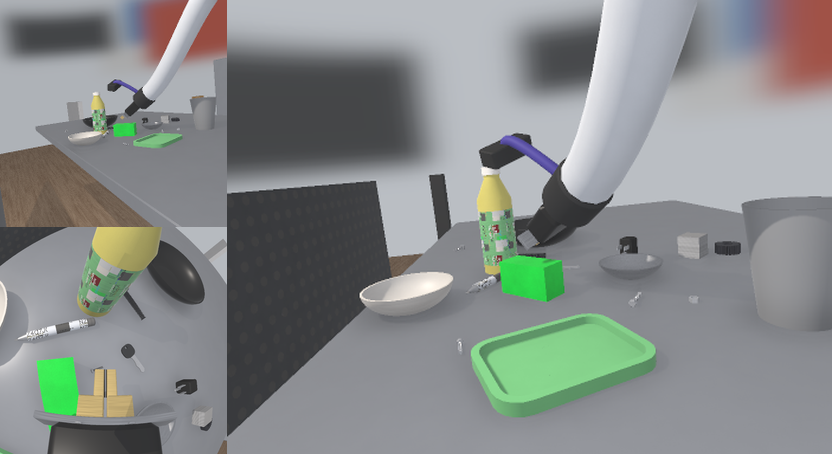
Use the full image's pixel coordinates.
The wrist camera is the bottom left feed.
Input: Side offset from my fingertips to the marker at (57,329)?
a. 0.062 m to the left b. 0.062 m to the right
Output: a
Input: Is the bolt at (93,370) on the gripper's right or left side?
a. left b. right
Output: a
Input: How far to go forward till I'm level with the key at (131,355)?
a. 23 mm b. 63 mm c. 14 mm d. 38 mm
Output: b
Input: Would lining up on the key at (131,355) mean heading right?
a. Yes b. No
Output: a
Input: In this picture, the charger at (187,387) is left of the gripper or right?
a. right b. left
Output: a
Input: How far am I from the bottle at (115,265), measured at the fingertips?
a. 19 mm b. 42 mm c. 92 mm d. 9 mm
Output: c
